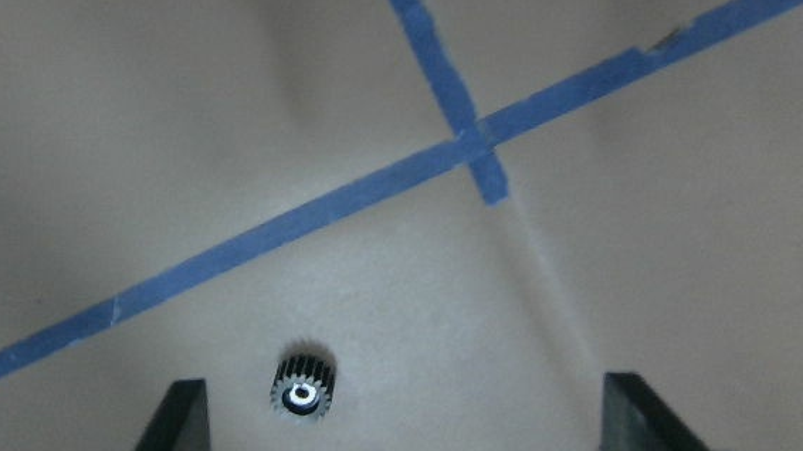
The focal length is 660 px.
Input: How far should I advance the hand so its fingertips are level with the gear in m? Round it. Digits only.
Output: 0.07
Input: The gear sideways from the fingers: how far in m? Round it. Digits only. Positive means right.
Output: -0.03
